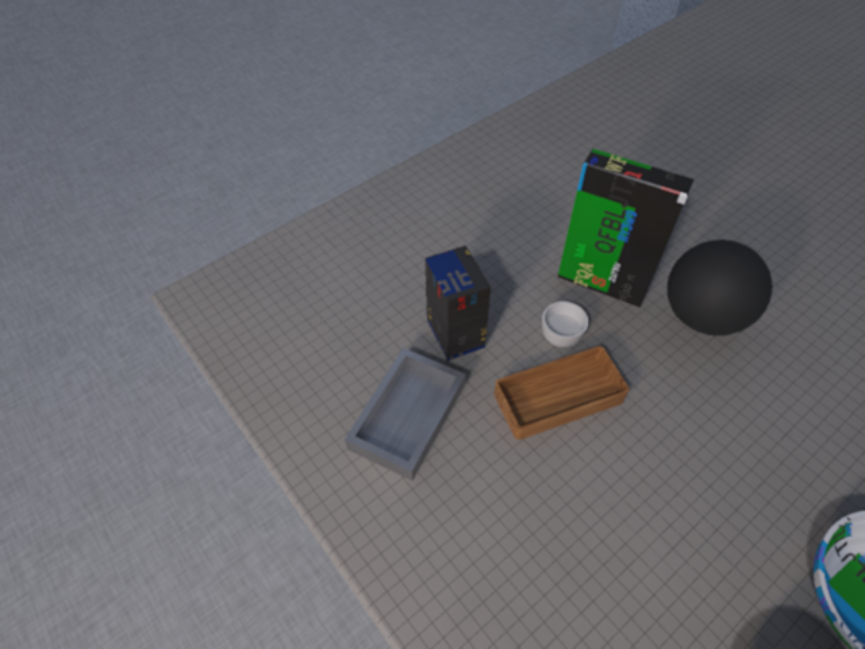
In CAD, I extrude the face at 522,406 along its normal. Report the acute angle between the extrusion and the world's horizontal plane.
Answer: ~90°
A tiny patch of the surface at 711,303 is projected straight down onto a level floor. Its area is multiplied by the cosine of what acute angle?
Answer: ~64°
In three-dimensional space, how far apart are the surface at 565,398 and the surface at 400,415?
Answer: ~10.5 cm
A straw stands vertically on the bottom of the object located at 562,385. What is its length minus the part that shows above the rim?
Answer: ~1.3 cm
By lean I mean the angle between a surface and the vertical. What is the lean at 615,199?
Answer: ~0°
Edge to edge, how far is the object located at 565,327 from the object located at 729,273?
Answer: ~5.5 cm
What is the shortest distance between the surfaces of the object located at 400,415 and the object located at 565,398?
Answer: ~1.9 cm
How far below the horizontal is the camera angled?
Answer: ~54°
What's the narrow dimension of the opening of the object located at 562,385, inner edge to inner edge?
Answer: ~3.4 cm
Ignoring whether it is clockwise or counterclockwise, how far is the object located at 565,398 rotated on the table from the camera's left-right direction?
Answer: ~20°
